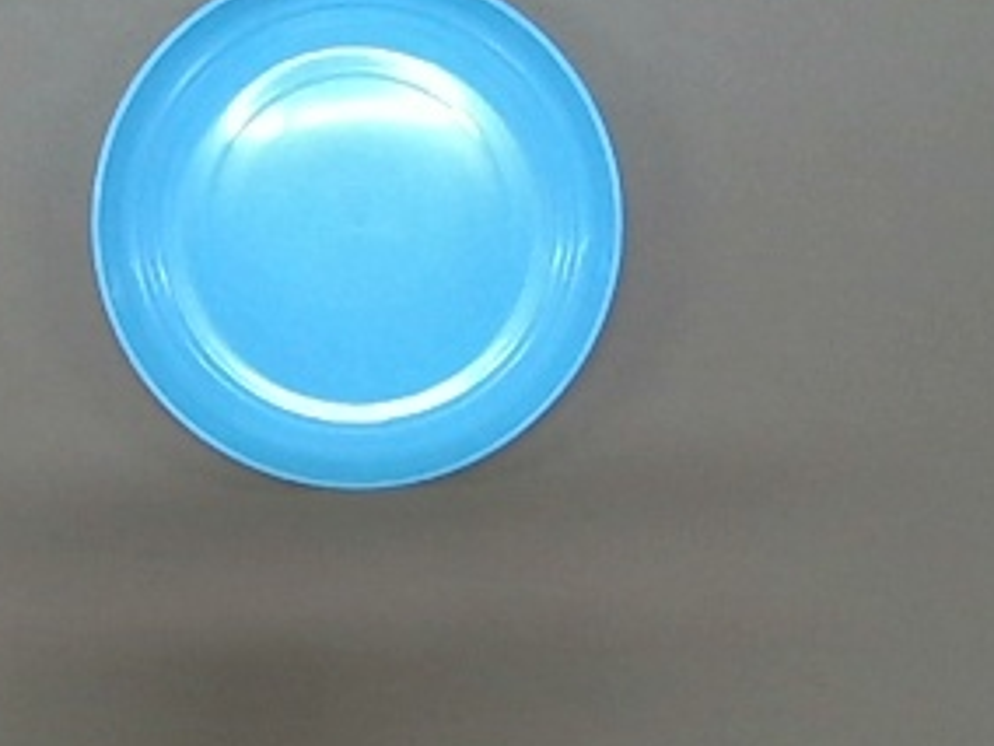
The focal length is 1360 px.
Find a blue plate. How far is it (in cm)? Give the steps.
Position in the image: (358, 173)
Edges: (92, 222), (621, 222)
Apparent size = 621 - 92 = 529 px
Actual size ~ 19.8 cm
Distance = focal length * actual size / apparent size = 1360 * 19.8 / 529 = 50.9 cm
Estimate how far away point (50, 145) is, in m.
0.526
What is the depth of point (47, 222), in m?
0.529
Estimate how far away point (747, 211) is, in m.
0.531
